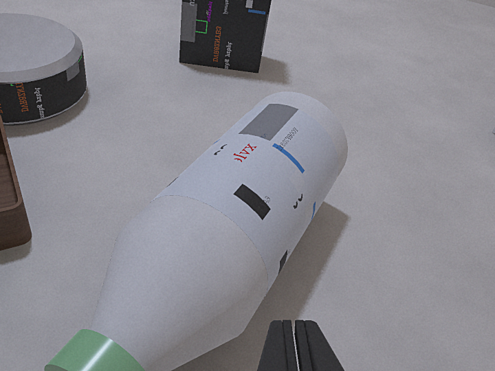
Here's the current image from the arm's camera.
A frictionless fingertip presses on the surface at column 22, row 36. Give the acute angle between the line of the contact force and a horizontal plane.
about 90°

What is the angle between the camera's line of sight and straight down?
about 48°

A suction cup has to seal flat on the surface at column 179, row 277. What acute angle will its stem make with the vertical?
about 32°

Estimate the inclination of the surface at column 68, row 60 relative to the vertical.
about 45°

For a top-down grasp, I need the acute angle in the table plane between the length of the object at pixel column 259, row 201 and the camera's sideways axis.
about 62°

